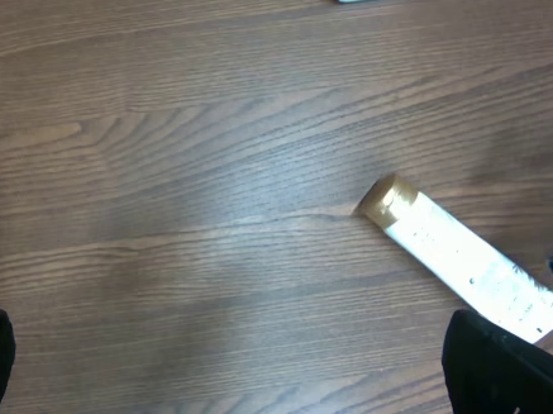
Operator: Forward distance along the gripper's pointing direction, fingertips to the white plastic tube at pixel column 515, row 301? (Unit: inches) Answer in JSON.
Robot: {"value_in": 7.9}
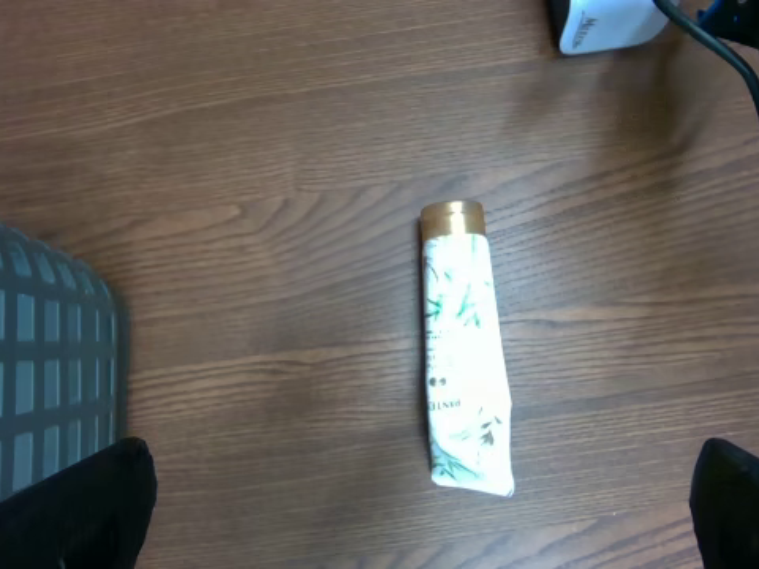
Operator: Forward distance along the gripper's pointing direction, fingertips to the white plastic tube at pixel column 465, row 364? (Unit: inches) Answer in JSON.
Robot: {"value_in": 8.9}
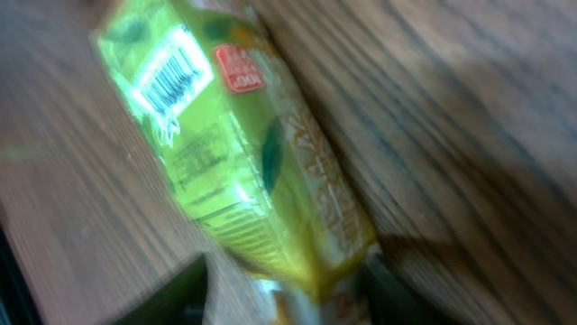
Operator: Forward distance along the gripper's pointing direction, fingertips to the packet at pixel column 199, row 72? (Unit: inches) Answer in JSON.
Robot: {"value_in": 0.4}
